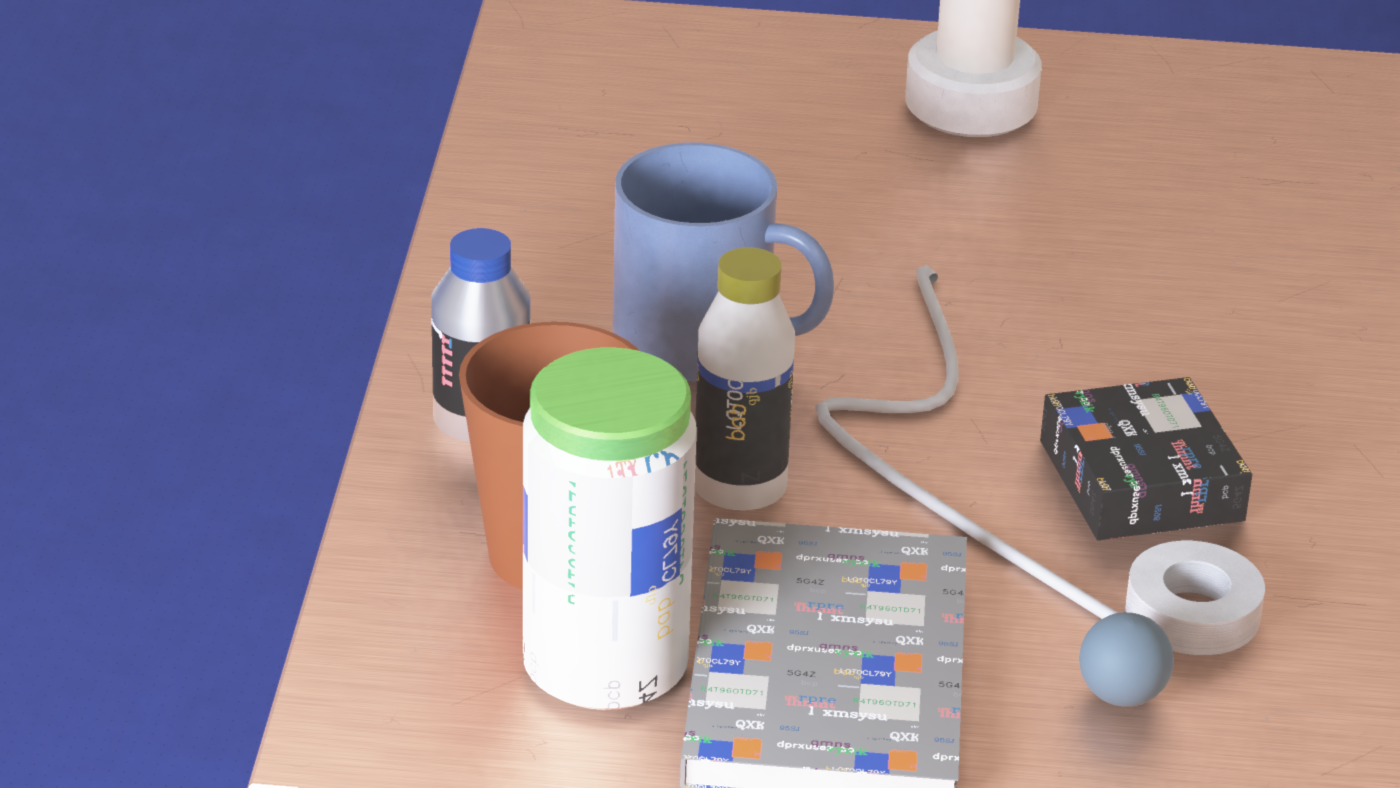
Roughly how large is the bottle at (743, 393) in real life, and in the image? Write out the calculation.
True span ≈ 13.4 cm
Edges: (738, 509), (750, 247)
Span in pixels = sqrt((750 - 738)^2 + (509 - 247)^2) = 262 px
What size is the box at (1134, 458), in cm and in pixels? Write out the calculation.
True span ≈ 8.8 cm
Edges: (1056, 469), (1234, 446)
Span in pixels = sqrt((1234 - 1056)^2 + (469 - 446)^2) = 179 px
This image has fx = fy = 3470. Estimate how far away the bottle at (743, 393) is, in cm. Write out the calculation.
Distance from the camera = focal length * true span / span in pixels = 3470 * 13.4 / 262 = 177.5 cm
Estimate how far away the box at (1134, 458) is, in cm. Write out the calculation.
Distance from the camera = focal length * true span / span in pixels = 3470 * 8.8 / 179 = 170.6 cm
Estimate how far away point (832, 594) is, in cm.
161.5
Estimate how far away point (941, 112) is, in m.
1.995
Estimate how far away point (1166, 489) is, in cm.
167.6
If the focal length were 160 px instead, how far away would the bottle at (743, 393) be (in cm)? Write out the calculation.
Distance from the camera = focal length * true span / span in pixels = 160 * 13.4 / 262 = 8.2 cm
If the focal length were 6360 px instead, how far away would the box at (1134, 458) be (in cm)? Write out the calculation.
Distance from the camera = focal length * true span / span in pixels = 6360 * 8.8 / 179 = 312.7 cm
